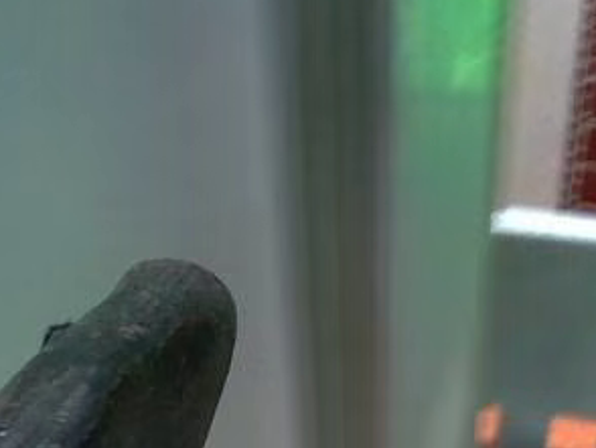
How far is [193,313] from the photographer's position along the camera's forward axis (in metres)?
0.093

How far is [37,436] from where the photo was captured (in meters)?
0.065

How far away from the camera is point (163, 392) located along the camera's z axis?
0.268ft

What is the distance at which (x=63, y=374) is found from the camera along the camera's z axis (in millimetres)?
72

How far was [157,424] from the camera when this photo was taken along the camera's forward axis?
80mm

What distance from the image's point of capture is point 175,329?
0.087 metres

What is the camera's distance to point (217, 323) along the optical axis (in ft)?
0.327
